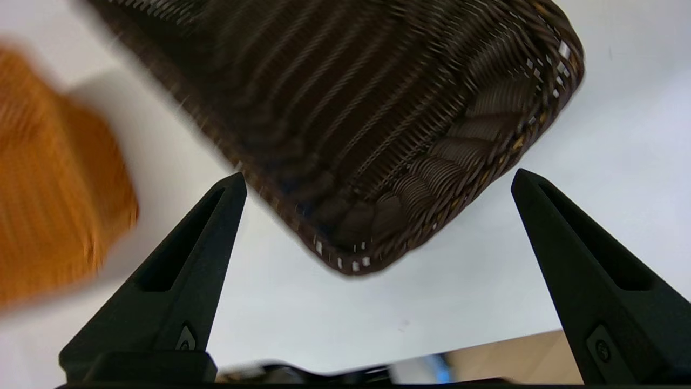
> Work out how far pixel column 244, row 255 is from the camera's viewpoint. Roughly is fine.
13 inches
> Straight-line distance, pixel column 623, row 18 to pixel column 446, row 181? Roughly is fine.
8 inches
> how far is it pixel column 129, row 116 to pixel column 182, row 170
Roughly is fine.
3 inches
